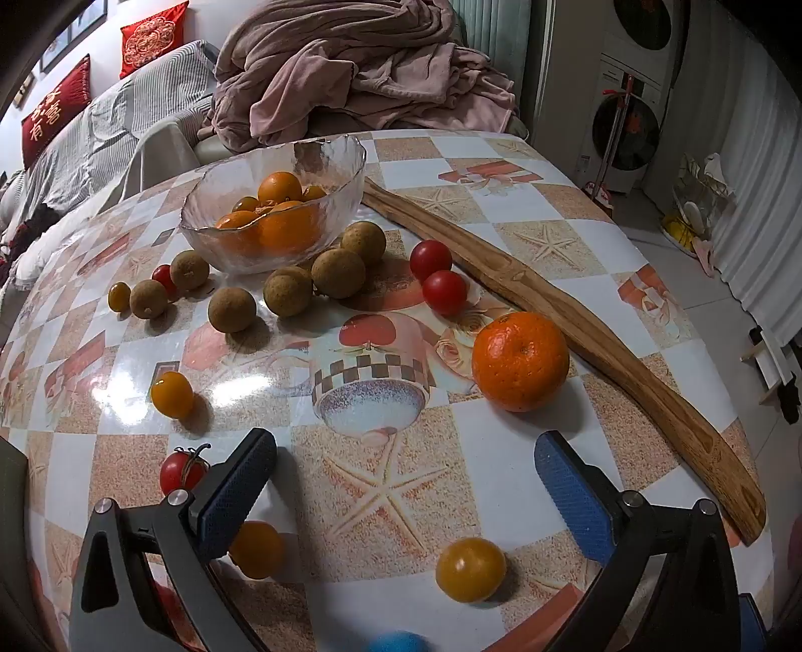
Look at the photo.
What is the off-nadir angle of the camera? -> around 38 deg
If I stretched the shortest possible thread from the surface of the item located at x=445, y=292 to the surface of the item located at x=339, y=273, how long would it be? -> around 1.1 in
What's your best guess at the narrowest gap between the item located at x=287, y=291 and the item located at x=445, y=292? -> around 2.1 in
